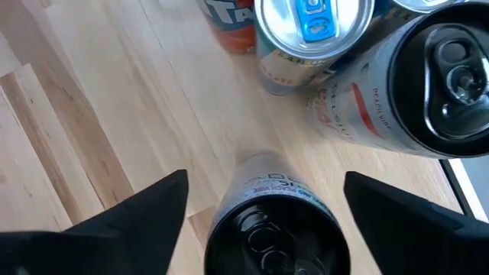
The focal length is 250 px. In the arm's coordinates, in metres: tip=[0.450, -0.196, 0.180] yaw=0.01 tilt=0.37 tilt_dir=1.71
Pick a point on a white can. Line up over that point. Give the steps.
White can: at (276, 228)
Spot straight below the gripper: (273, 179)
Offset right in the picture ≈ 0.001 m
Offset up in the picture ≈ -0.016 m
Picture right, in the arm's axes = (cos(yaw), sin(yaw)) = (cos(0.01), sin(0.01)) = (1.000, 0.010)
Picture up, in the arm's axes = (-sin(yaw), cos(yaw)) = (-0.010, 1.000)
Move = offset right × picture right + offset up × picture up = 0.001 × (1.000, 0.010) + (-0.016) × (-0.010, 1.000) = (0.001, -0.016) m
Goal = tip + move = (0.450, -0.196) + (0.001, -0.016) = (0.451, -0.212) m
Distance to move = √(0.001² + (-0.016)²) = 0.016 m
Lined up already (within 0.02 m)? 0.016 < 0.02, so yes
